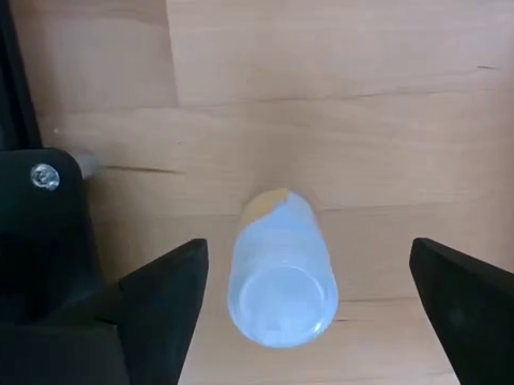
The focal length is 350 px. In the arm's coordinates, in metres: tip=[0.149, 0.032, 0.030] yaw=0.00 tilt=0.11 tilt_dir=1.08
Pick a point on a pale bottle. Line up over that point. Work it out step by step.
Pale bottle: pixel (281, 271)
Going straight down, the gripper lands at: (307, 255)
Offset right in the picture ≈ -0.009 m
Offset up in the picture ≈ 0.003 m
Picture right, in the arm's axes = (cos(yaw), sin(yaw)) = (cos(0.00), sin(0.00)) = (1.000, 0.000)
Picture up, in the arm's axes = (-sin(yaw), cos(yaw)) = (0.000, 1.000)
Move = offset right × picture right + offset up × picture up = -0.009 × (1.000, 0.000) + 0.003 × (0.000, 1.000) = (-0.009, 0.003) m
Goal = tip + move = (0.149, 0.032) + (-0.009, 0.003) = (0.140, 0.035) m
Length of the move = √((-0.009)² + 0.003²) = 0.009 m
Lined up already (within 0.02 m)? 0.009 < 0.02, so yes
